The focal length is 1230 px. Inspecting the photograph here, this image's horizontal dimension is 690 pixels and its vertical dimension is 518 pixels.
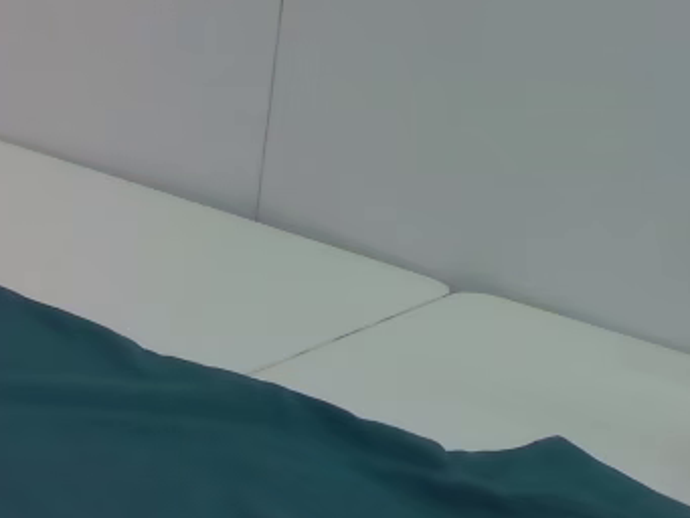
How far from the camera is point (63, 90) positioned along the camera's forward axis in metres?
1.087

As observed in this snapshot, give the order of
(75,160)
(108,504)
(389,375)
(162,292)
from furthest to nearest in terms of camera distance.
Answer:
(75,160) > (162,292) > (389,375) > (108,504)

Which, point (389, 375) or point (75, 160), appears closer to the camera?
point (389, 375)

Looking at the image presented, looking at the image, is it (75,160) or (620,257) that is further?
(75,160)

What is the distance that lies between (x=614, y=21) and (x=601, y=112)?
0.202ft

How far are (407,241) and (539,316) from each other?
12.9 cm

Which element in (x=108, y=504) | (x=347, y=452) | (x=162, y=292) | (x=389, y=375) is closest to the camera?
(x=108, y=504)

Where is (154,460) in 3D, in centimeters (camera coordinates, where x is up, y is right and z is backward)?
(-9.0, -8.4, -54.9)

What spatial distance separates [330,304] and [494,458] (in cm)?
24.6

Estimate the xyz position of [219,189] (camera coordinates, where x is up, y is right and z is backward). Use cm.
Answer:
(5.8, -10.4, -102.5)

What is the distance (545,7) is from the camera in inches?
33.74

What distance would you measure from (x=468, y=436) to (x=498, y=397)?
0.069 meters

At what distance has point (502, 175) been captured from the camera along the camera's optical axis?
2.925 ft

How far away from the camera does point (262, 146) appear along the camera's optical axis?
3.274ft

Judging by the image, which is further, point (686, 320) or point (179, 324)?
point (686, 320)

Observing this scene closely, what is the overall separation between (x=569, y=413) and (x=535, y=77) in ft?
0.916

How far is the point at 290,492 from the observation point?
536 millimetres

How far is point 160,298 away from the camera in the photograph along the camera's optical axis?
0.776 meters

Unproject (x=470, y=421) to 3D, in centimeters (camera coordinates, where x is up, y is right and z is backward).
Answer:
(-8.7, 6.7, -65.6)

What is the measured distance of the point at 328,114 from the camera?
3.151 feet

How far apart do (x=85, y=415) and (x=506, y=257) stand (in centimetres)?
40.3

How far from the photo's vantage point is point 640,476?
2.033 ft

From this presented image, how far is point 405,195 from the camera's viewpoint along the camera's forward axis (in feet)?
3.071
